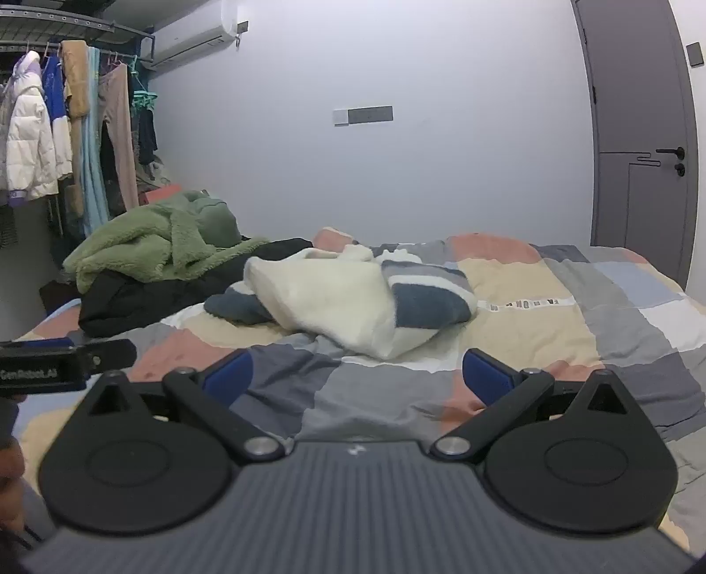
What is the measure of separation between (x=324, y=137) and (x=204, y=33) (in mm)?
1239

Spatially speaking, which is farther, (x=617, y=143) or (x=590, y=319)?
(x=617, y=143)

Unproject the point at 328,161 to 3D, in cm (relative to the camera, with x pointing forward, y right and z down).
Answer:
(196.5, -20.5, -68.1)

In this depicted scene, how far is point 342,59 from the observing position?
1734 mm

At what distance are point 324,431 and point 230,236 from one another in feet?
2.685

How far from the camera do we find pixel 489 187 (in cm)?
180.2

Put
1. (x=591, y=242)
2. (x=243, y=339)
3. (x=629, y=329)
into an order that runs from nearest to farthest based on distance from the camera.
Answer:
(x=629, y=329) < (x=243, y=339) < (x=591, y=242)

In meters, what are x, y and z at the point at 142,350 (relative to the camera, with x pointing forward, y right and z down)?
(0.541, -0.441, 0.161)

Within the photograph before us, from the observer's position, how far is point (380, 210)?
1995mm

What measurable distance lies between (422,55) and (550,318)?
1.767 metres

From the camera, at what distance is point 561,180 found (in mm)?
1676

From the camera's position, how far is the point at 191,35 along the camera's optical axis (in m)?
1.672

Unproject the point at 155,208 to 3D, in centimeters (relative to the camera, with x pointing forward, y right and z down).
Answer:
(86.6, -64.1, -19.4)

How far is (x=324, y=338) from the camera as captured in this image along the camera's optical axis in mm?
578

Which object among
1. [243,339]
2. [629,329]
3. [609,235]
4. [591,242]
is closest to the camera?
[629,329]

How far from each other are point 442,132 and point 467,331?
1.574 metres

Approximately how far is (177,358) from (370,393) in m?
0.363

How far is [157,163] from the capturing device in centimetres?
189.5

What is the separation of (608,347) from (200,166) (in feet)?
8.293

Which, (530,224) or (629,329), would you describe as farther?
(530,224)

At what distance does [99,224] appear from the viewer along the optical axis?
4.197ft

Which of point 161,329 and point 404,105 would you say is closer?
point 161,329

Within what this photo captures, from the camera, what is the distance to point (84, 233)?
1.214 metres
